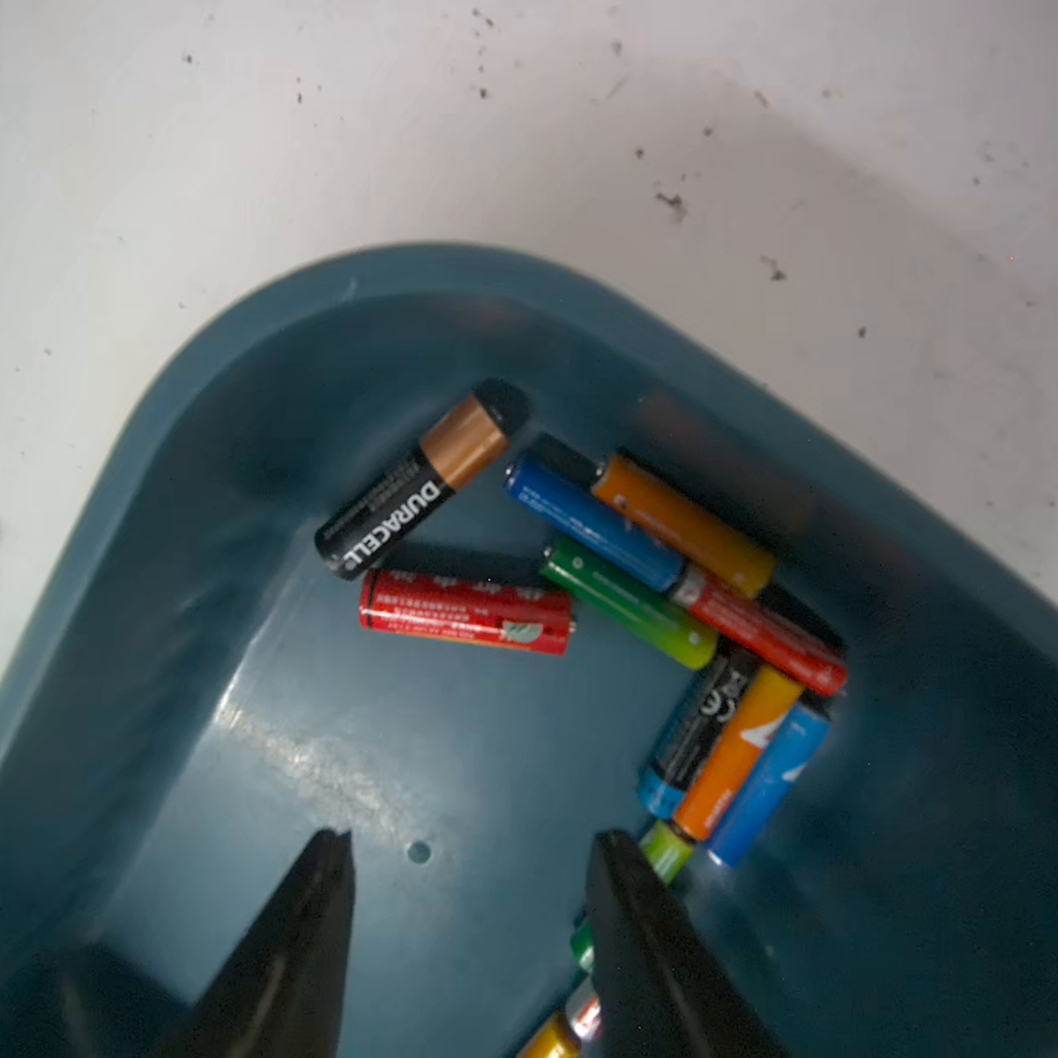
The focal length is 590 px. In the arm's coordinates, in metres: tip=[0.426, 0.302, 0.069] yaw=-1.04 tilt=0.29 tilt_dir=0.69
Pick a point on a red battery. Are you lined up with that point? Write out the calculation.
Red battery: pixel (411, 604)
Going straight down, the gripper lands at: (468, 703)
Error right in the picture ≈ -0.013 m
Error up in the picture ≈ 0.026 m
Picture right, in the arm's axes = (cos(yaw), sin(yaw)) = (cos(-1.04), sin(-1.04)) = (0.506, -0.862)
Picture up, in the arm's axes = (-sin(yaw), cos(yaw)) = (0.862, 0.506)
Move = error right · picture right + error up · picture up = -0.013 · (0.506, -0.862) + 0.026 · (0.862, 0.506) = (0.016, 0.024) m
New position = tip + move = (0.426, 0.302) + (0.016, 0.024) = (0.442, 0.326) m
Distance to move = √(0.016² + 0.024²) = 0.029 m
Lined up (within 0.02 m)? 0.029 ≥ 0.02, so no
